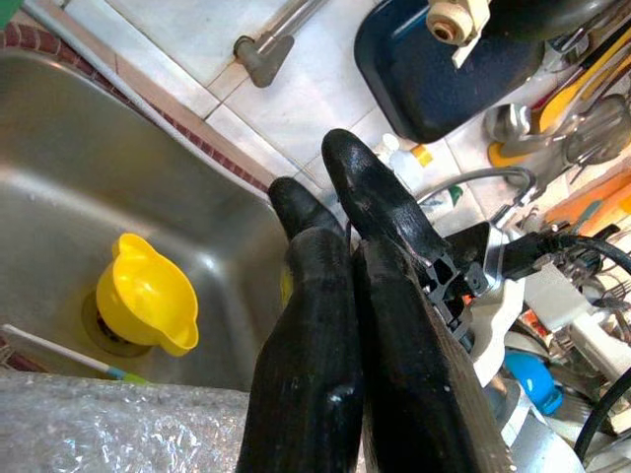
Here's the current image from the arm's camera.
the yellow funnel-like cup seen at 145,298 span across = 11.9 centimetres.
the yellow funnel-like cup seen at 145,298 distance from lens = 44.5 centimetres.
